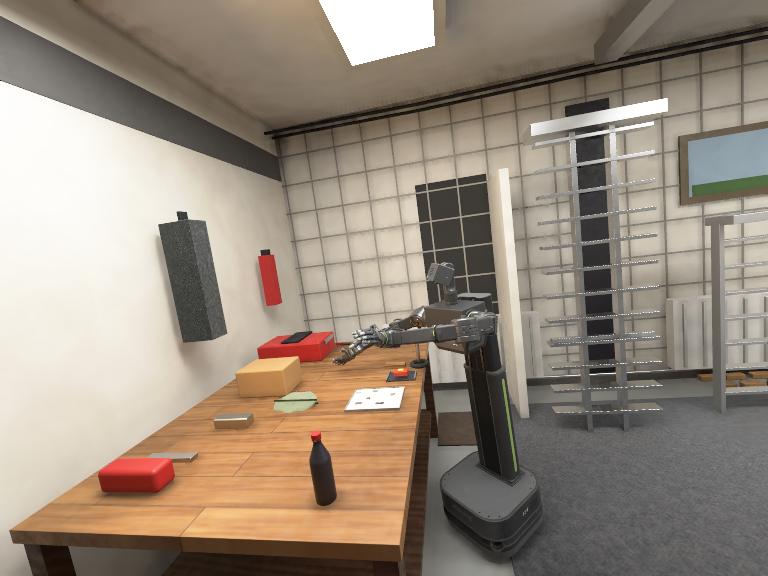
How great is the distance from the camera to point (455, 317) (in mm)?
1552

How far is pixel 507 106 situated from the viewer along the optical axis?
311.6 cm

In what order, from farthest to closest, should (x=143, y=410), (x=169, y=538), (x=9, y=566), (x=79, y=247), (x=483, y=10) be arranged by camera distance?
(x=483, y=10), (x=143, y=410), (x=79, y=247), (x=9, y=566), (x=169, y=538)

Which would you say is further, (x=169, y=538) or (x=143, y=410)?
(x=143, y=410)

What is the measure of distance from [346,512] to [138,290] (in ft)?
5.29

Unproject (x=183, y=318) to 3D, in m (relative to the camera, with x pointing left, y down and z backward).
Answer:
(1.177, 0.179, -1.936)

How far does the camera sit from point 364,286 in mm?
3605

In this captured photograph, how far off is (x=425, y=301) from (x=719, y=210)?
2.75 metres

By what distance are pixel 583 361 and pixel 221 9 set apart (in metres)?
3.19

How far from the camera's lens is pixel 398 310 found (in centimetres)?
357.8

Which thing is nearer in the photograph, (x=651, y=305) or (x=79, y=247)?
(x=79, y=247)

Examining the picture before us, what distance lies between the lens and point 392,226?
11.296ft

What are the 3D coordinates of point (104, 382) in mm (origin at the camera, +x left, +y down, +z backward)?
(1328, 449, -1568)

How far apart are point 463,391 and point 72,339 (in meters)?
3.11

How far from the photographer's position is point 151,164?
196.4 centimetres

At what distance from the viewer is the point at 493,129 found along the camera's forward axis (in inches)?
124.61

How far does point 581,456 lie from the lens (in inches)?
88.64

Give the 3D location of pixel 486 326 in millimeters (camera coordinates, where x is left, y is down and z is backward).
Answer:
(-408, 153, -1313)

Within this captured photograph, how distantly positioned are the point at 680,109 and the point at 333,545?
4.07 m

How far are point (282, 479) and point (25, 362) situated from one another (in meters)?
1.12

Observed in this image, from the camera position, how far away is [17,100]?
1.35 metres

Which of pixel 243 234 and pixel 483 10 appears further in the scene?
pixel 243 234

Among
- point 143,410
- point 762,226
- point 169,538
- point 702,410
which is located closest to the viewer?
point 169,538
